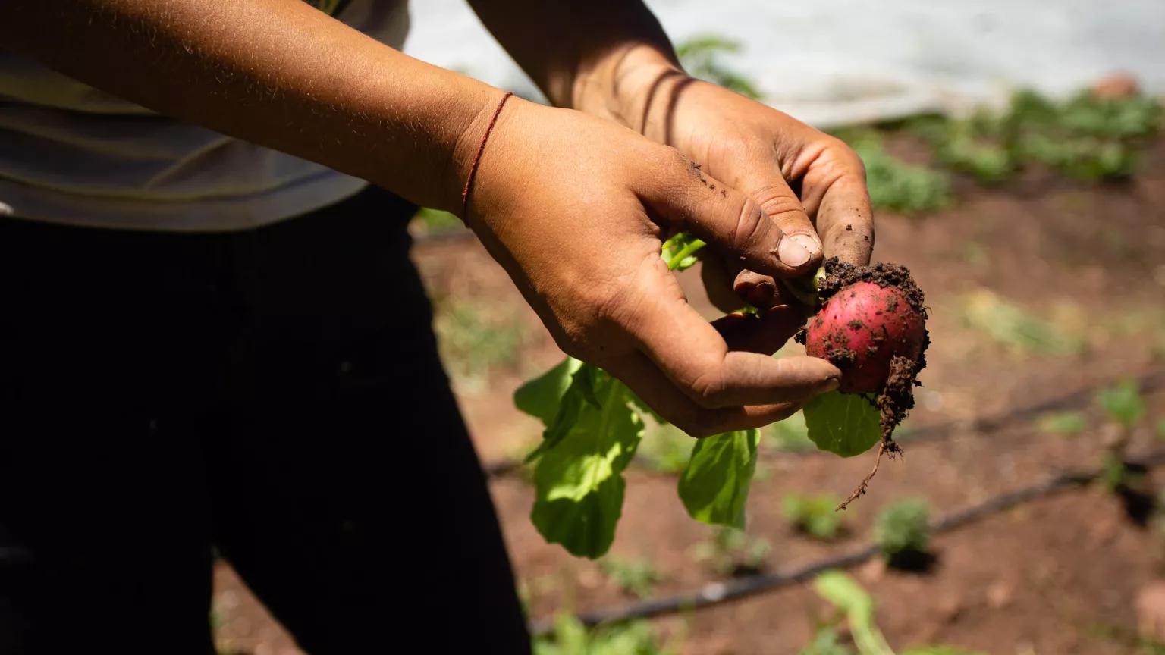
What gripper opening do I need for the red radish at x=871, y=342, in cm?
I'd put it at 4 centimeters.
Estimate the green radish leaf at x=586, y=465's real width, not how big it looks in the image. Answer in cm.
That'd be about 4 centimeters.
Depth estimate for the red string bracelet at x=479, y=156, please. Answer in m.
Around 0.50 meters.
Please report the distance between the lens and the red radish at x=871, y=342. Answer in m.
It's about 0.55 meters away.
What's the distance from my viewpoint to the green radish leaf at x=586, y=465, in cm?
The camera is 63 centimeters from the green radish leaf at x=586, y=465.
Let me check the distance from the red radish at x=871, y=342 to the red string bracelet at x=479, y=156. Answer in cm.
Roughly 16 centimeters in a straight line.
